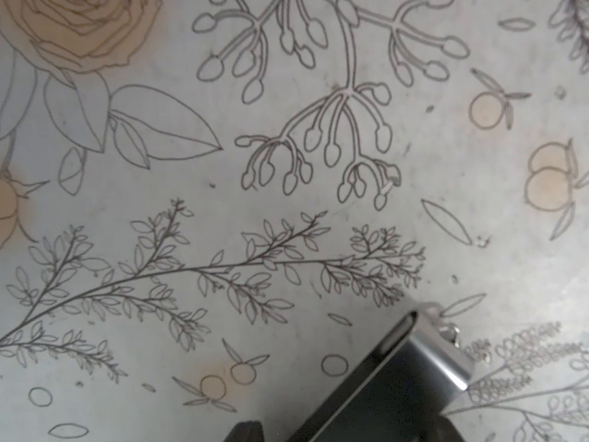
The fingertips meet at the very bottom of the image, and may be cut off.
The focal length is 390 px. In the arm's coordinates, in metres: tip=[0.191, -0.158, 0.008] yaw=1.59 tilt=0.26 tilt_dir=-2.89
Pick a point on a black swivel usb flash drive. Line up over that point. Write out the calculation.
Black swivel usb flash drive: at (374, 405)
Spot straight below the gripper: (336, 435)
Offset right in the image ≈ 0.009 m
Offset up in the image ≈ 0.013 m
Image right, in the arm's axes = (cos(yaw), sin(yaw)) = (cos(1.59), sin(1.59)) = (-0.019, 1.000)
Image up, in the arm's axes = (-sin(yaw), cos(yaw)) = (-1.000, -0.019)
Move = offset right · image right + offset up · image up = 0.009 · (-0.019, 1.000) + 0.013 · (-1.000, -0.019) = (-0.013, 0.009) m
New position = tip + move = (0.191, -0.158) + (-0.013, 0.009) = (0.178, -0.149) m
Length of the move = √((-0.013)² + 0.009²) = 0.016 m
Lined up before moving (within 0.02 m)? 0.016 < 0.02, so yes
